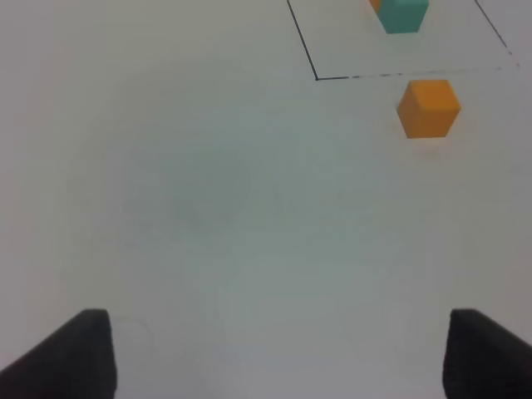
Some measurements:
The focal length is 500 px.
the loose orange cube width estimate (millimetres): 59
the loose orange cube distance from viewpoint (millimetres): 466
